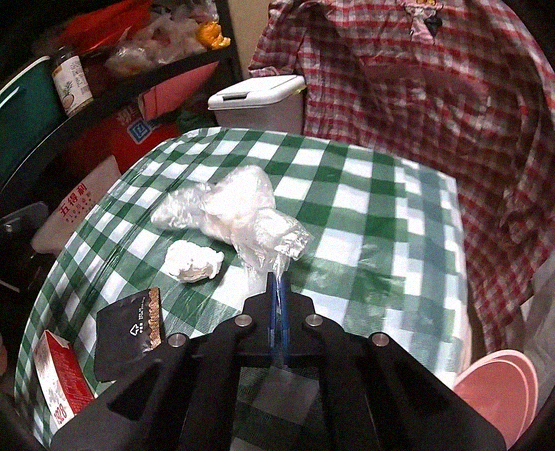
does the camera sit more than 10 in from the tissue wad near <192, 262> nope
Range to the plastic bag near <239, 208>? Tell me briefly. 5.9 in, roughly.
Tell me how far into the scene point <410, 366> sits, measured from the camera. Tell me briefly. Close to 1.9 in.
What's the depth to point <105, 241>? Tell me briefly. I'd say 7.8 in.
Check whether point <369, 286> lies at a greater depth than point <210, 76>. nope
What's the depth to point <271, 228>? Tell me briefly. It's 5.4 in away.
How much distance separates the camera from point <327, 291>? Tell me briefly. It's roughly 5.5 in from the lens.
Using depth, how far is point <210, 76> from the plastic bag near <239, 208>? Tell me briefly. approx 24.6 in
